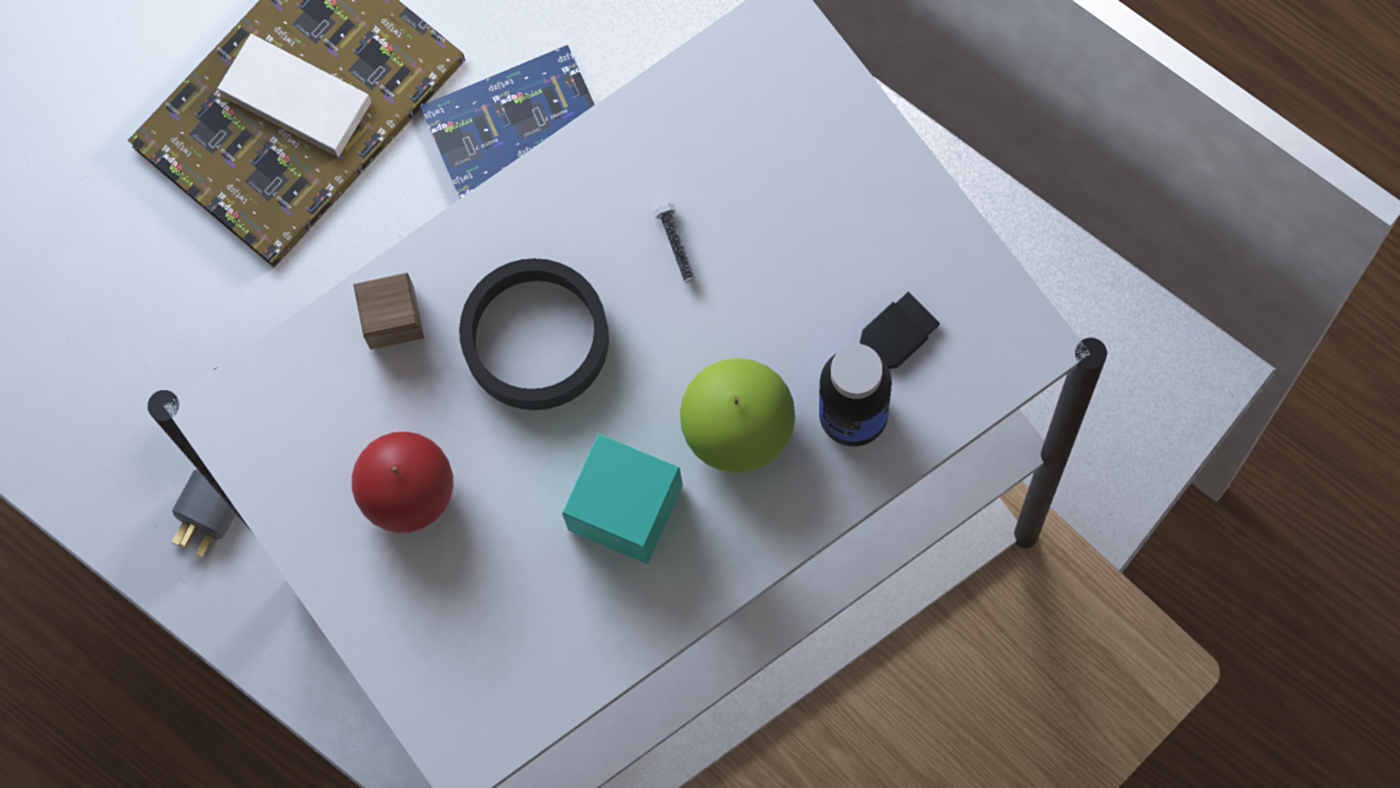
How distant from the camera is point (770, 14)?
1989 millimetres

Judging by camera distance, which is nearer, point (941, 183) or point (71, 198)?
point (941, 183)

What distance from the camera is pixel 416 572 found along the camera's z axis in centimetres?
190.8

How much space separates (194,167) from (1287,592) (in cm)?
128.2

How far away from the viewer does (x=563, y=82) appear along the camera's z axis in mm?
2585

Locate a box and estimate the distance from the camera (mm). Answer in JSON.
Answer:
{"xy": [294, 95], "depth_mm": 2559}

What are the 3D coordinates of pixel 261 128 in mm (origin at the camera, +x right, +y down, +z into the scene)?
(-365, -221, 2574)

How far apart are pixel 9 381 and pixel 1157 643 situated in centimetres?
96.0

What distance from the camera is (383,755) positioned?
246.3 cm

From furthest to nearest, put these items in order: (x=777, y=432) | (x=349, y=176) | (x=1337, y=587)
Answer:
(x=1337, y=587), (x=349, y=176), (x=777, y=432)

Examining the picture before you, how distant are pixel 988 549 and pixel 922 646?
9.4cm

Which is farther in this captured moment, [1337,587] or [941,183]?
[1337,587]

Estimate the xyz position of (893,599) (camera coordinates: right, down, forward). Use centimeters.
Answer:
(15.4, 16.4, 246.8)

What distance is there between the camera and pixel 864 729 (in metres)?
2.455

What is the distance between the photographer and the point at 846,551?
86.24 inches

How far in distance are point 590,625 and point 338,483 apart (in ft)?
0.596

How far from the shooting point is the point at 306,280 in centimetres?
256.0

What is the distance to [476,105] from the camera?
8.473 feet
